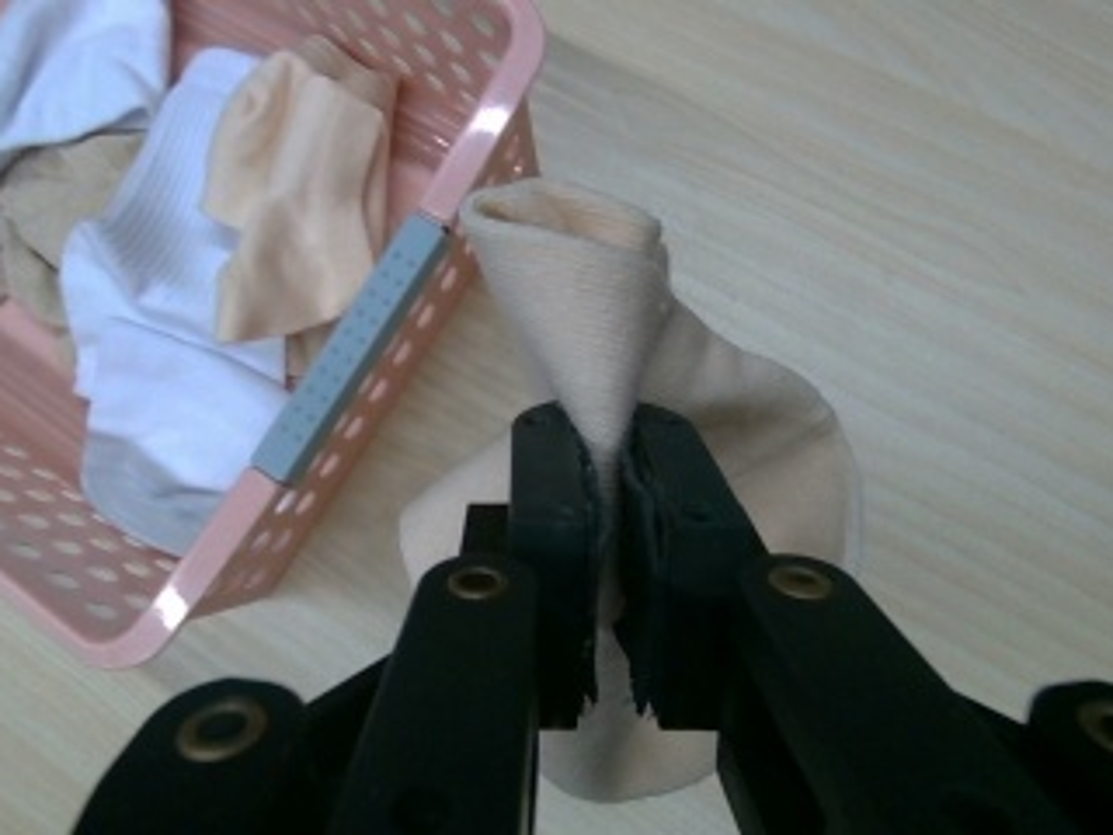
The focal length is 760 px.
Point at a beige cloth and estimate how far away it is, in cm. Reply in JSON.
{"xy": [300, 151], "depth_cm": 25.2}
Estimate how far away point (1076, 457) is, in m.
0.24
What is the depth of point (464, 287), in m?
0.28
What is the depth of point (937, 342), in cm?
25.5
